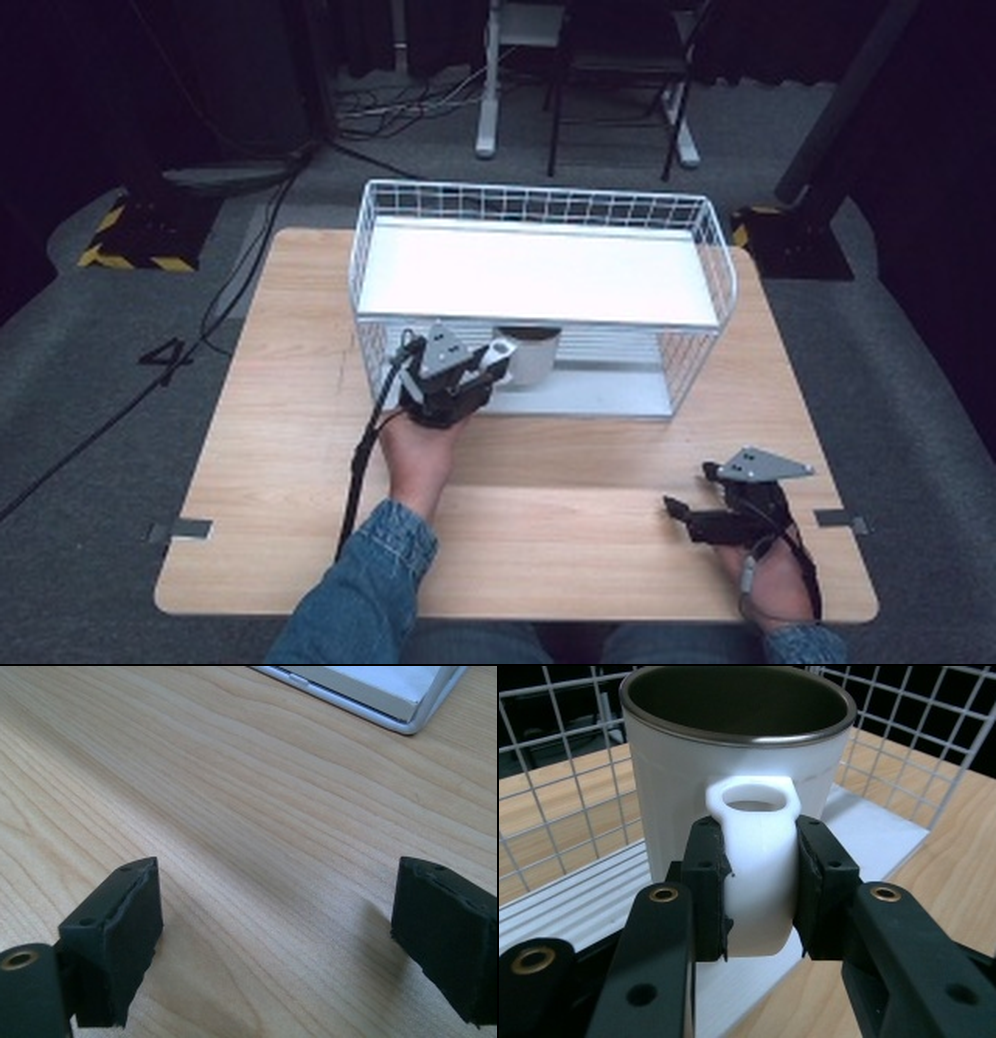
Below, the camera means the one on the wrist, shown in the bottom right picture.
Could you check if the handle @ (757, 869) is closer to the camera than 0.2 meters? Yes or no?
yes
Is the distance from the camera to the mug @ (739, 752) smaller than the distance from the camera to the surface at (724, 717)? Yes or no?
yes
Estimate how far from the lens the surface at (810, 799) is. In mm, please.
124
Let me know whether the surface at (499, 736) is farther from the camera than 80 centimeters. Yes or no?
yes
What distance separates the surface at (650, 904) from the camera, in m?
0.070
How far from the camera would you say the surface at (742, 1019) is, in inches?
7.3
